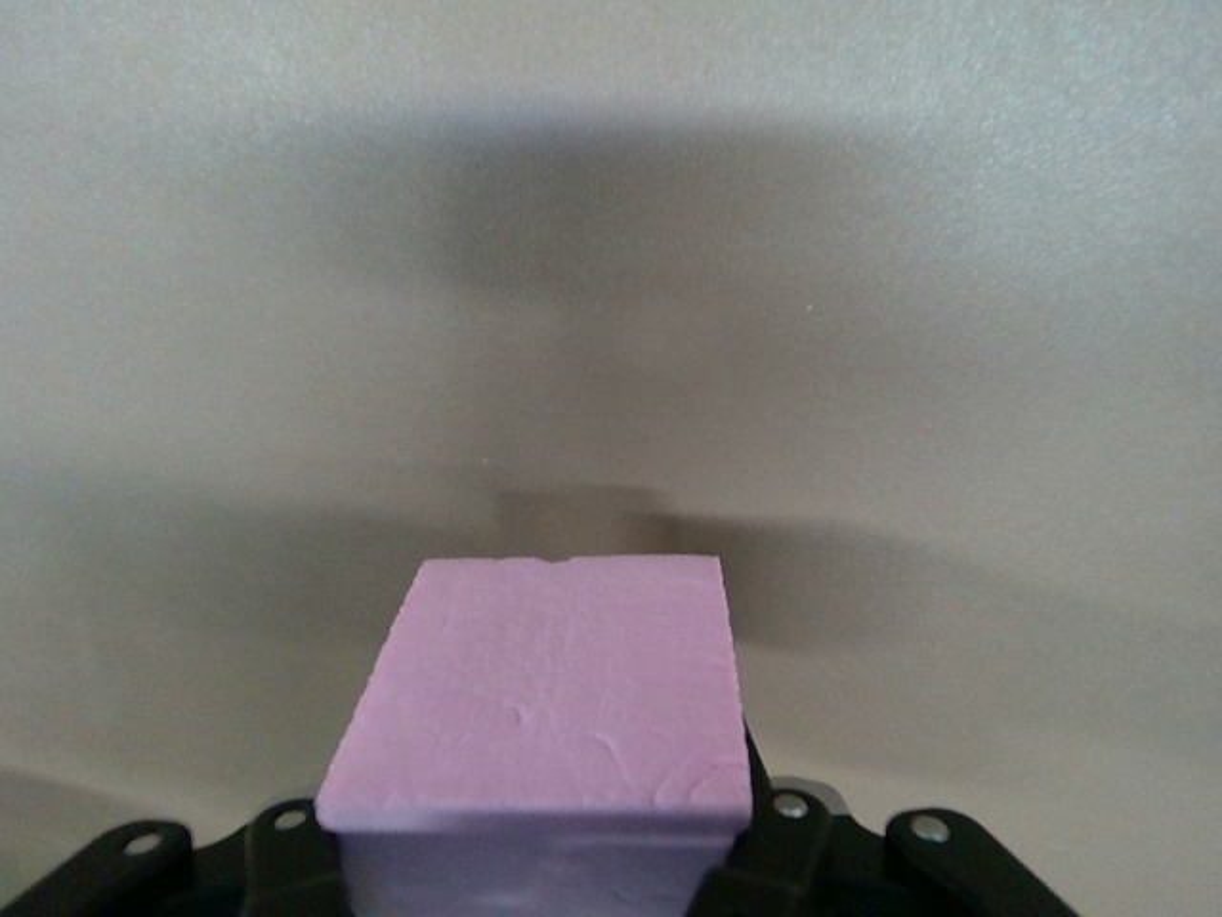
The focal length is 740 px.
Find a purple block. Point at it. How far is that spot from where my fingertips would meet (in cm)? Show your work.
Where the fingertips would meet: pixel (567, 730), depth ≈ 16.4 cm
Purple block: pixel (541, 759), depth ≈ 11.2 cm
Forward = object depth − fingertip depth = 11.2 − 16.4 = -5.2 cm
Right of the fingertips ≈ -0.1 cm
Down from the fingertips ≈ -1.4 cm
Total distance = √(forward² + right² + down²) = √((-5.2)² + (-0.1)² + (-1.4)²) = 5.4 cm
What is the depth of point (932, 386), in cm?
16.7
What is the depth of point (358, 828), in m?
0.10
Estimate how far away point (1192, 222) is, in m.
0.14
